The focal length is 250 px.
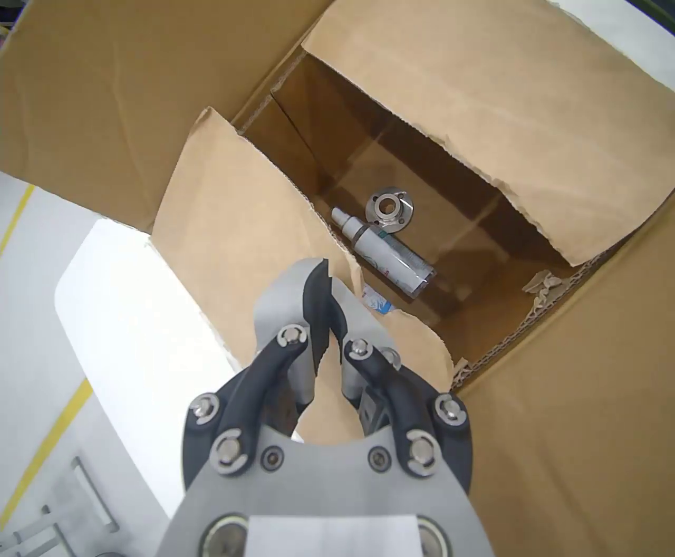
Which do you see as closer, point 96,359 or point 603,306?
point 603,306

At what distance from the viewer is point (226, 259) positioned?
16.6 centimetres

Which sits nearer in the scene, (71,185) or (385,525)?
(385,525)

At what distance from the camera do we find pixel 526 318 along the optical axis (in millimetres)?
134

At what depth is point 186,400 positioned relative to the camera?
0.39 m

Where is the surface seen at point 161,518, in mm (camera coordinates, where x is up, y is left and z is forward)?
(-1189, 838, 1139)

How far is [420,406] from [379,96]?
0.567 feet

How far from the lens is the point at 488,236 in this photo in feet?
0.90

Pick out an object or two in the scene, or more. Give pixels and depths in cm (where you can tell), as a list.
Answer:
- round metal flange [390, 208]: 30.2 cm
- white tube [382, 250]: 27.1 cm
- blue-and-white packet [377, 303]

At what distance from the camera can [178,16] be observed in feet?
0.43

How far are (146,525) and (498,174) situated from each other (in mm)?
1972

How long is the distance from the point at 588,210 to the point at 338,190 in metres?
0.25

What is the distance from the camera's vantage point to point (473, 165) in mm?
133

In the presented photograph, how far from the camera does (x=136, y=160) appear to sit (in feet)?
0.55

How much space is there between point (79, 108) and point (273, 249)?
145 millimetres

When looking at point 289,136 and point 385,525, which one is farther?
point 289,136

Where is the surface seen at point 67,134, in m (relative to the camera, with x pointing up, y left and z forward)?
(0.089, 0.160, 0.139)

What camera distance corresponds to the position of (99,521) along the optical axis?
1245 millimetres
